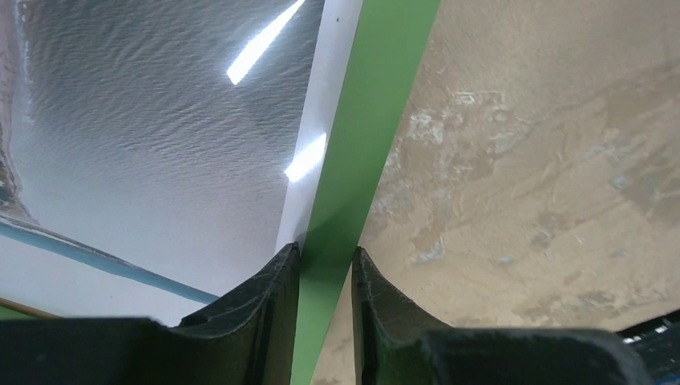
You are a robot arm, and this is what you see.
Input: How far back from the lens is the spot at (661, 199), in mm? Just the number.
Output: 192
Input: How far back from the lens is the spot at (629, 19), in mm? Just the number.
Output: 149
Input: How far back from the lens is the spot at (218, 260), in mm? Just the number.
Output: 213
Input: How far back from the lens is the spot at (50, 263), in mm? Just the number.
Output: 218
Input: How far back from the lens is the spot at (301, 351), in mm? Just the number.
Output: 164
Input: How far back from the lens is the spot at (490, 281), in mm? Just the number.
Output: 227
